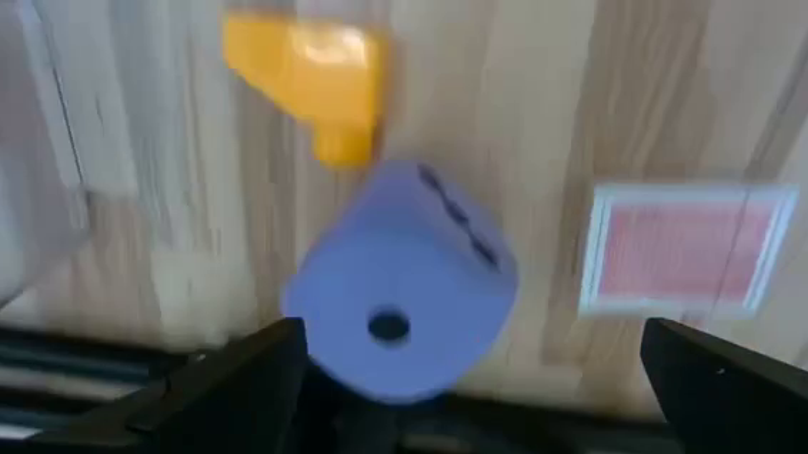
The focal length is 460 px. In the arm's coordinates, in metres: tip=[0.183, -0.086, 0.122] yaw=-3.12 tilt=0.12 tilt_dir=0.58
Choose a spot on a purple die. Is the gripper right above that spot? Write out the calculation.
Purple die: pixel (399, 280)
Spot straight below the gripper: (484, 190)
Error right in the image ≈ -0.030 m
Error up in the image ≈ -0.013 m
Image right, in the arm's axes = (cos(yaw), sin(yaw)) = (cos(-3.12), sin(-3.12)) = (-1.000, -0.022)
Image up, in the arm's axes = (-sin(yaw), cos(yaw)) = (0.022, -1.000)
Move = error right * image right + error up * image up = -0.030 * (-1.000, -0.022) + (-0.013) * (0.022, -1.000) = (0.030, 0.014) m
New position = tip + move = (0.183, -0.086) + (0.030, 0.014) = (0.213, -0.072) m
Distance to move = sqrt(0.030^2 + 0.014^2) = 0.033 m
Lined up (within 0.02 m)? 0.033 >= 0.02, so no
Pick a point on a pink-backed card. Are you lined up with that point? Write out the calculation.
Pink-backed card: pixel (685, 246)
Spot straight below the gripper: (484, 190)
Error right in the image ≈ 0.100 m
Error up in the image ≈ -0.023 m
Image right, in the arm's axes = (cos(yaw), sin(yaw)) = (cos(-3.12), sin(-3.12)) = (-1.000, -0.022)
Image up, in the arm's axes = (-sin(yaw), cos(yaw)) = (0.022, -1.000)
Move = error right * image right + error up * image up = 0.100 * (-1.000, -0.022) + (-0.023) * (0.022, -1.000) = (-0.101, 0.021) m
New position = tip + move = (0.183, -0.086) + (-0.101, 0.021) = (0.082, -0.065) m
Distance to move = sqrt((-0.101)^2 + 0.021^2) = 0.103 m
Lined up (within 0.02 m)? 0.103 >= 0.02, so no
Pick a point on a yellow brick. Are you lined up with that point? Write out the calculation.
Yellow brick: pixel (316, 72)
Spot straight below the gripper: (484, 190)
Error right in the image ≈ -0.069 m
Error up in the image ≈ 0.057 m
Image right, in the arm's axes = (cos(yaw), sin(yaw)) = (cos(-3.12), sin(-3.12)) = (-1.000, -0.022)
Image up, in the arm's axes = (-sin(yaw), cos(yaw)) = (0.022, -1.000)
Move = error right * image right + error up * image up = -0.069 * (-1.000, -0.022) + 0.057 * (0.022, -1.000) = (0.070, -0.055) m
New position = tip + move = (0.183, -0.086) + (0.070, -0.055) = (0.253, -0.141) m
Distance to move = sqrt(0.070^2 + (-0.055)^2) = 0.089 m
Lined up (within 0.02 m)? 0.089 >= 0.02, so no
